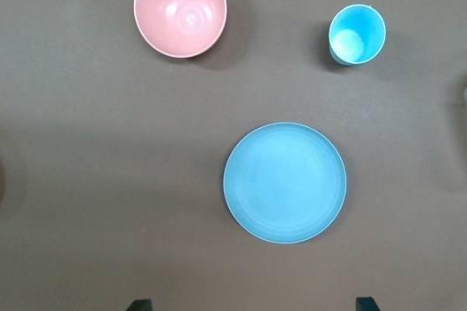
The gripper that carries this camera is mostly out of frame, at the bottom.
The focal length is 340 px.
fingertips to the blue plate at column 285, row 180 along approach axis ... 0.41 m
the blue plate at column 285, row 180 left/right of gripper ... right
